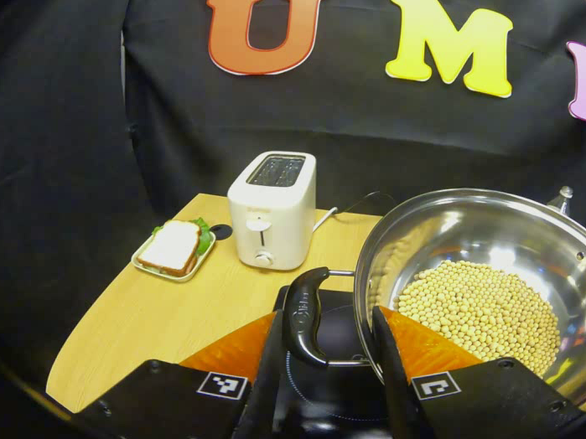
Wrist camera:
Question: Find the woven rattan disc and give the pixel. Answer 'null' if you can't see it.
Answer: null

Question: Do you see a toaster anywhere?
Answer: yes

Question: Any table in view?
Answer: yes

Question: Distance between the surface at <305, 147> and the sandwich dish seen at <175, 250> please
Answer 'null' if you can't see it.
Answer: 0.401 meters

